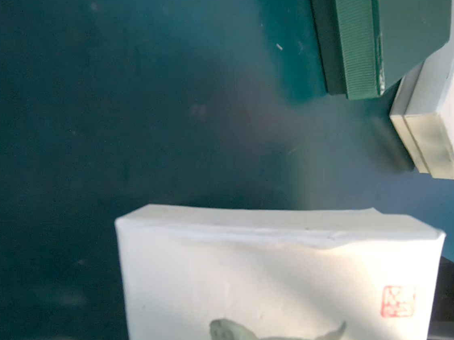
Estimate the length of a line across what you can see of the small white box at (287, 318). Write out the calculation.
Physical size: about 7.9 cm
Edges: (127, 318), (429, 318)
Size in the image = 429 - 127 = 302 px
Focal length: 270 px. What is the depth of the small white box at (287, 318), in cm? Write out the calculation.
Depth = focal length * physical size / size in the image = 270 * 7.9 / 302 = 7.1 cm
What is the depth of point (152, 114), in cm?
9.4
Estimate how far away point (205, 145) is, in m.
0.110
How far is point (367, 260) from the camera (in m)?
0.066
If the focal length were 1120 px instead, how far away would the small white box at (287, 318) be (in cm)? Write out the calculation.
Depth = focal length * physical size / size in the image = 1120 * 7.9 / 302 = 29.3 cm
